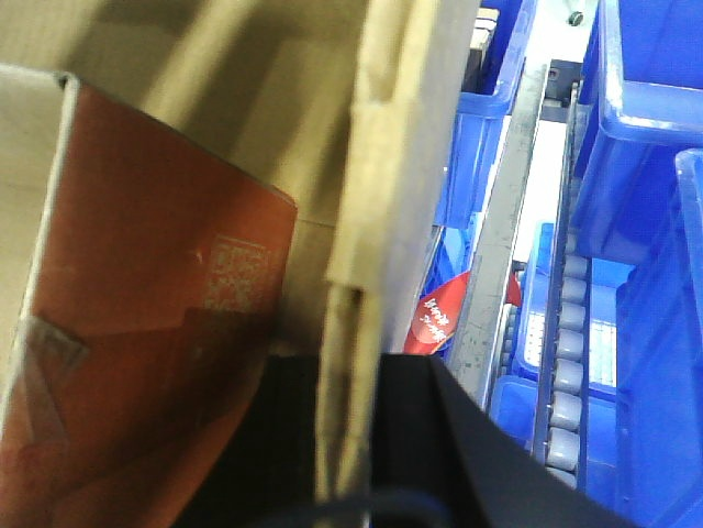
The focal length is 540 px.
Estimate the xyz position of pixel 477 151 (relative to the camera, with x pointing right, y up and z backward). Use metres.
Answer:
(0.135, 0.102, -0.584)

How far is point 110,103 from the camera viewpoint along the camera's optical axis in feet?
0.40

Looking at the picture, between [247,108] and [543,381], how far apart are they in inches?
14.11

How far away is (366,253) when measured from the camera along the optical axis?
0.07 meters

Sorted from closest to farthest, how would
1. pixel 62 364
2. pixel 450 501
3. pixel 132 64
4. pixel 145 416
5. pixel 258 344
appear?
pixel 450 501 < pixel 62 364 < pixel 145 416 < pixel 258 344 < pixel 132 64

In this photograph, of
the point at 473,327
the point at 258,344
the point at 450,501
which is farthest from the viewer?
the point at 473,327

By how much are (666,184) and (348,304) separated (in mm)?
479

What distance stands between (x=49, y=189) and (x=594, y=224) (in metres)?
0.53

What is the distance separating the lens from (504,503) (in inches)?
2.52

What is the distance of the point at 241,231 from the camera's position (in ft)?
0.67

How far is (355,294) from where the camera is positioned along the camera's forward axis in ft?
0.25

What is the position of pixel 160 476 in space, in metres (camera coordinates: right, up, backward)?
(-0.062, -0.075, -0.178)

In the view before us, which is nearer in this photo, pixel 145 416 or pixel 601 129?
pixel 145 416

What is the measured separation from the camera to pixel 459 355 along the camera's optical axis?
1.600 feet

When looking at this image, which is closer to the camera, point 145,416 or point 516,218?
point 145,416

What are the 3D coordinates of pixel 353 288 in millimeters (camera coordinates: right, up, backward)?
(0, -6, -76)

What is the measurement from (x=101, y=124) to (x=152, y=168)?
21mm

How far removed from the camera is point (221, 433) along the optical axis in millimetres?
219

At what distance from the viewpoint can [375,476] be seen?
8.0 centimetres

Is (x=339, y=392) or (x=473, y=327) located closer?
(x=339, y=392)

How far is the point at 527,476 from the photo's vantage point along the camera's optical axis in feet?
0.23

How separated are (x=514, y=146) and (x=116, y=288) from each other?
57.0 cm

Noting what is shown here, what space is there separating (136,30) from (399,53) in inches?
10.69
